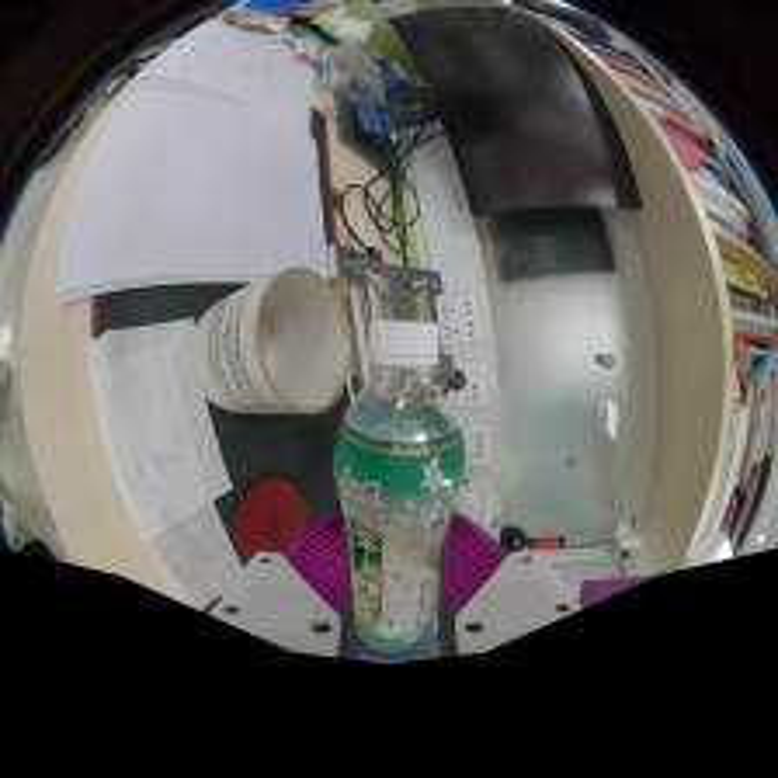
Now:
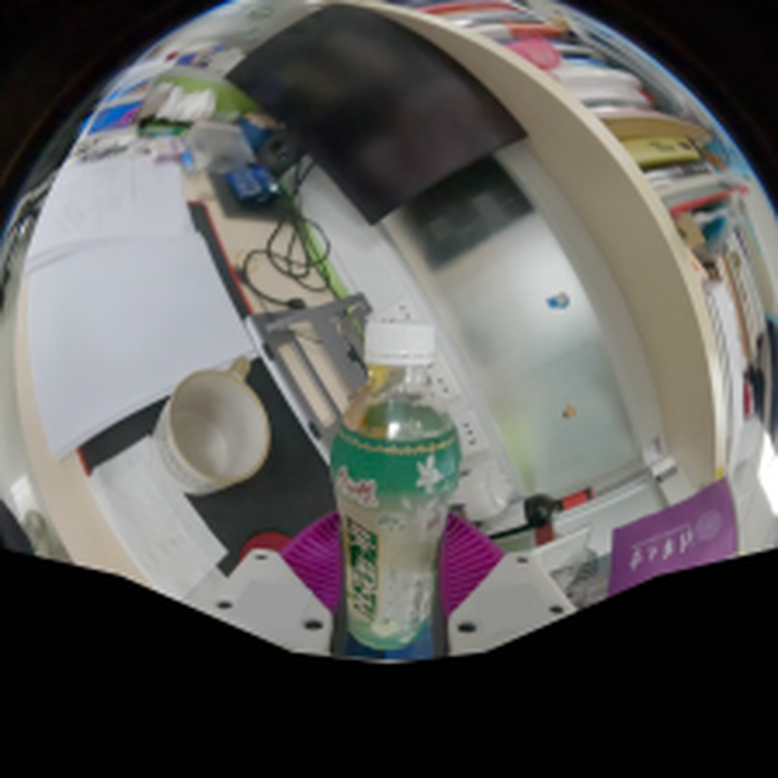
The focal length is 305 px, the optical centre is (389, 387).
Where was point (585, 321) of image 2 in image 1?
[618, 387]
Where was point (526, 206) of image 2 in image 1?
[609, 265]
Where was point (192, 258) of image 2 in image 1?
[301, 160]
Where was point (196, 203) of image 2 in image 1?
[319, 112]
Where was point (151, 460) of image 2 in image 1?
[184, 347]
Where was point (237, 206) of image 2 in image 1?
[354, 136]
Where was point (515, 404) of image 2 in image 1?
[528, 435]
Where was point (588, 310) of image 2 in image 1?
[625, 380]
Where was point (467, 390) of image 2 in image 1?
[493, 404]
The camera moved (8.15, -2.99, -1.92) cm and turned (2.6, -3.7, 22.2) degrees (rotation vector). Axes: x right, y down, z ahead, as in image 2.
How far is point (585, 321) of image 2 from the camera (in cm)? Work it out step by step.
Same point in image 1: (618, 387)
Lens distortion: too large to triangulate
Depth ≈ 43.3 cm
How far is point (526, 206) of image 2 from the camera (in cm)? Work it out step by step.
Same point in image 1: (609, 265)
Lens distortion: too large to triangulate
Depth ≈ 40.9 cm
